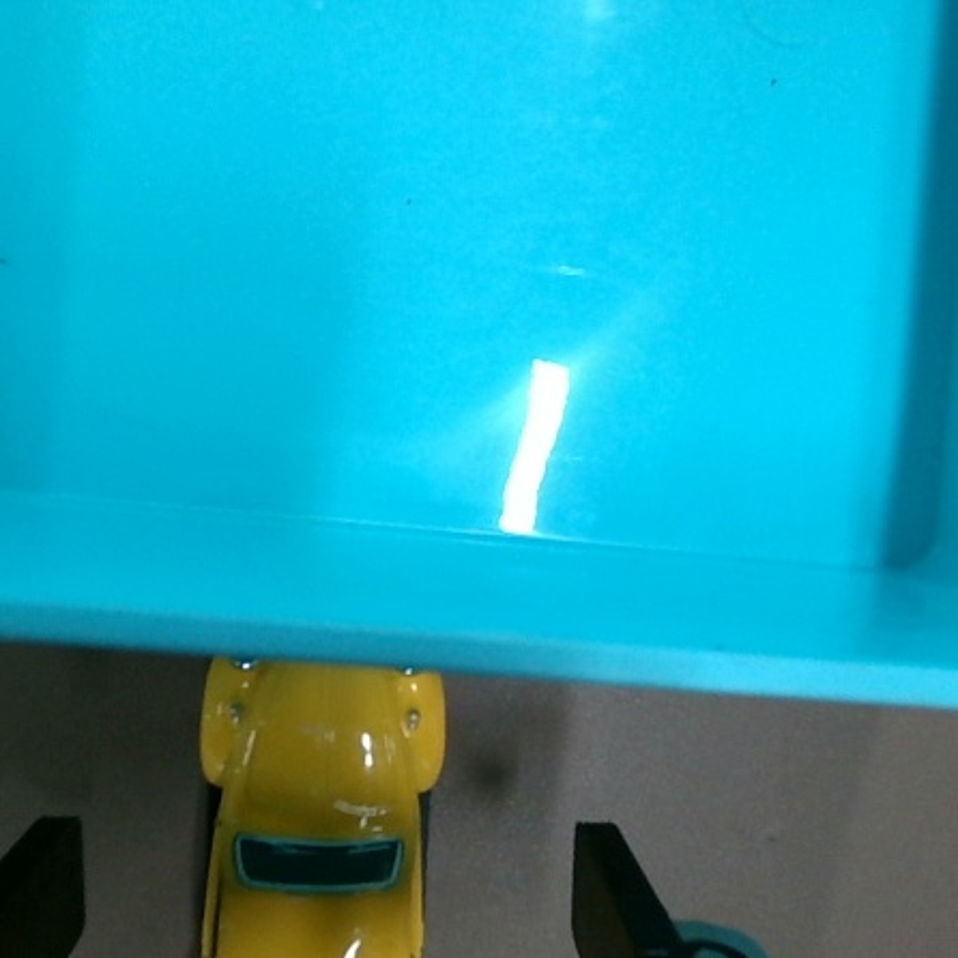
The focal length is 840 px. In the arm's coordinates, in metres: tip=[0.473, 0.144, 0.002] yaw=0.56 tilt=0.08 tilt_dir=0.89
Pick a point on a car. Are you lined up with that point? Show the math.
Car: pixel (321, 797)
Spot straight below the gripper: (330, 839)
Error right in the image ≈ -0.001 m
Error up in the image ≈ 0.015 m
Image right, in the arm's axes = (cos(yaw), sin(yaw)) = (cos(0.56), sin(0.56)) = (0.847, 0.531)
Image up, in the arm's axes = (-sin(yaw), cos(yaw)) = (-0.531, 0.847)
Move = error right × image right + error up × image up = -0.001 × (0.847, 0.531) + 0.015 × (-0.531, 0.847) = (-0.009, 0.012) m
Goal = tip + move = (0.473, 0.144) + (-0.009, 0.012) = (0.464, 0.156) m
Length of the move = √((-0.009)² + 0.012²) = 0.015 m
Lined up (within 0.02 m)? 0.015 < 0.02, so yes
